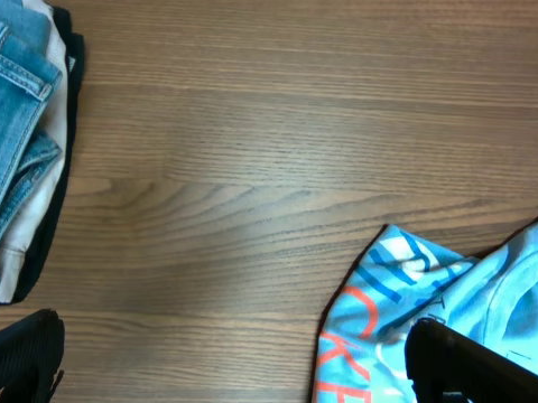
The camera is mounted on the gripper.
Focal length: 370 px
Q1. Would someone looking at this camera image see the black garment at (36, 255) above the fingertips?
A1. Yes.

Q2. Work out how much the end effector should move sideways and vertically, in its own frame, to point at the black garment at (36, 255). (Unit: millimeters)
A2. Shift 175 millimeters to the left and 108 millimeters down.

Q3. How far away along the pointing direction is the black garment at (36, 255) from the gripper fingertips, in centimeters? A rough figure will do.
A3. About 19 centimeters along the axis.

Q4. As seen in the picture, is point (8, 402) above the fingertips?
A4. No.

